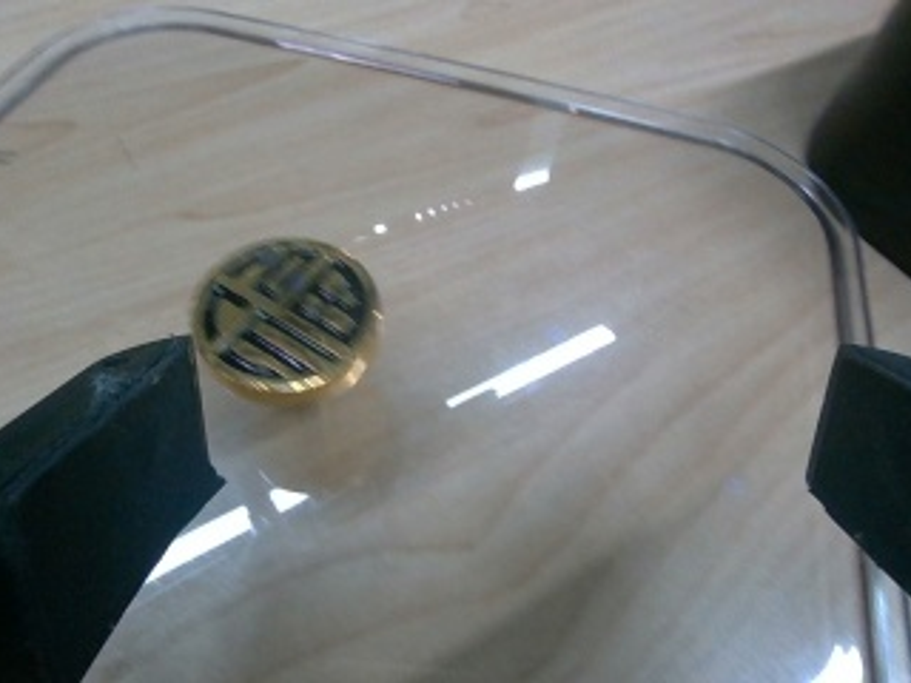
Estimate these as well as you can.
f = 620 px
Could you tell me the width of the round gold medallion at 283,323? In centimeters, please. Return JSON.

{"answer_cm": 3.2}

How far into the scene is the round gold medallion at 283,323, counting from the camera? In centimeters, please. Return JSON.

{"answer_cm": 10.8}

